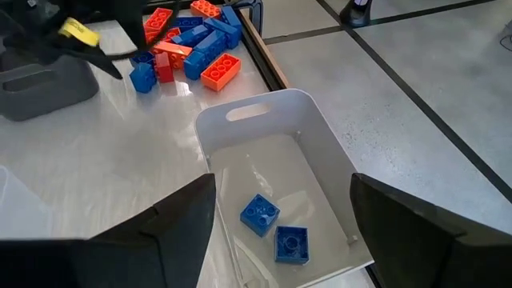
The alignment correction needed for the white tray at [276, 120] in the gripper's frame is 1.4 cm right and 3.2 cm down.
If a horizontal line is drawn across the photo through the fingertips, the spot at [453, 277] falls below it.
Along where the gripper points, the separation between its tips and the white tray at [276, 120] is 22.3 cm.
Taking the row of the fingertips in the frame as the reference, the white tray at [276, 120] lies above it.
